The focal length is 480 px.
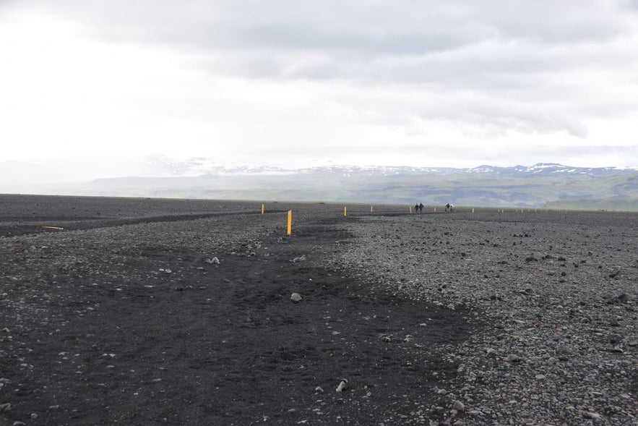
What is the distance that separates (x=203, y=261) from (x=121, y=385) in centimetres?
1151

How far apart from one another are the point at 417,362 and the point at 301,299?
5.38m

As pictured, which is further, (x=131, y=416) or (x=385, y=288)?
(x=385, y=288)

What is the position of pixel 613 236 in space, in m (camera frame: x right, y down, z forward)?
(22.46, 1.82, 36.22)

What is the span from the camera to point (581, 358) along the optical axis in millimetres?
8367

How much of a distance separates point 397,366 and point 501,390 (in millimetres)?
1825

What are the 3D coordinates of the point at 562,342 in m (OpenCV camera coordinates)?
(4.74, 2.52, 9.25)

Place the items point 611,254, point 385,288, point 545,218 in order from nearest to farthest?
1. point 385,288
2. point 611,254
3. point 545,218

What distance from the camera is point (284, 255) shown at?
21.7 meters

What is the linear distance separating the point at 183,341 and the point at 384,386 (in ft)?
13.9

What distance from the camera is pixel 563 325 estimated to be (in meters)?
10.4

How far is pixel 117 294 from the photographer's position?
41.7 ft

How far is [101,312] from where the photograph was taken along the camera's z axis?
1105 centimetres

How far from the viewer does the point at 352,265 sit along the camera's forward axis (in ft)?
60.6

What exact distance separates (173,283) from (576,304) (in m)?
11.4

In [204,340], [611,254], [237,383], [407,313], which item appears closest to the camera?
[237,383]

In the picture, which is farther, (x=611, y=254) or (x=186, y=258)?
(x=611, y=254)

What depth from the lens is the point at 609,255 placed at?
22.7m

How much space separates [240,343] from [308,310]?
303cm

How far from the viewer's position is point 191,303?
12.5 metres

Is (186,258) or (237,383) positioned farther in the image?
(186,258)

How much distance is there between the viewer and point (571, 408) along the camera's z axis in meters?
6.54

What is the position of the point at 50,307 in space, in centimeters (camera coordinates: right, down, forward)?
(-613, 215, 1087)
